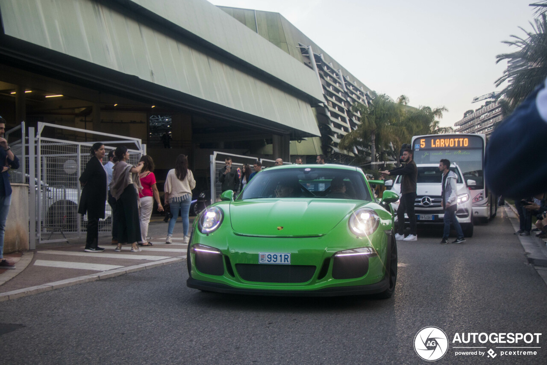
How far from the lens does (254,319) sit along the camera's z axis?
13.5ft

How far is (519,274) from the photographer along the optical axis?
6.41 metres

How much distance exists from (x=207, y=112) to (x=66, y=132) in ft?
22.7

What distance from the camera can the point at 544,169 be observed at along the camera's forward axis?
108 centimetres

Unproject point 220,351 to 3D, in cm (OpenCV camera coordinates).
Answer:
(-35, 112, 332)

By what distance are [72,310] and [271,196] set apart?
2.38 meters

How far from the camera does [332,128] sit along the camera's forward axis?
230ft

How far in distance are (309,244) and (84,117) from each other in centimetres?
2447

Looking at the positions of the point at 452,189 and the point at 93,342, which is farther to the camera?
the point at 452,189

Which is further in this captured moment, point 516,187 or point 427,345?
point 427,345

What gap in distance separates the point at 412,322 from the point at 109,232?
863cm

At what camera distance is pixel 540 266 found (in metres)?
7.06

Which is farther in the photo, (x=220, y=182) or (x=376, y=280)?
(x=220, y=182)

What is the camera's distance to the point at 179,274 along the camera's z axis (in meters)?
6.44

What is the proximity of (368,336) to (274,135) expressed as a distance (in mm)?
27520

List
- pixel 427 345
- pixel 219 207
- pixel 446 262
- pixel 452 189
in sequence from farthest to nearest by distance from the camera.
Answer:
pixel 452 189, pixel 446 262, pixel 219 207, pixel 427 345

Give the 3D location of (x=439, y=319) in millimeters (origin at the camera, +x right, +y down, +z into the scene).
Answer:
(1353, 1118, 4082)

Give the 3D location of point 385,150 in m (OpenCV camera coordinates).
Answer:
(13.01, -3.72, 58.09)

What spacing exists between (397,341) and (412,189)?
7451mm

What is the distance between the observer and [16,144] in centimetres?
932

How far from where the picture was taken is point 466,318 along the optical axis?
4109 mm

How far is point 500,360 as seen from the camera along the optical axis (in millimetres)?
3117

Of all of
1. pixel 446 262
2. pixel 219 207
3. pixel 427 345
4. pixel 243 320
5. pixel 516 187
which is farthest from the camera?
pixel 446 262
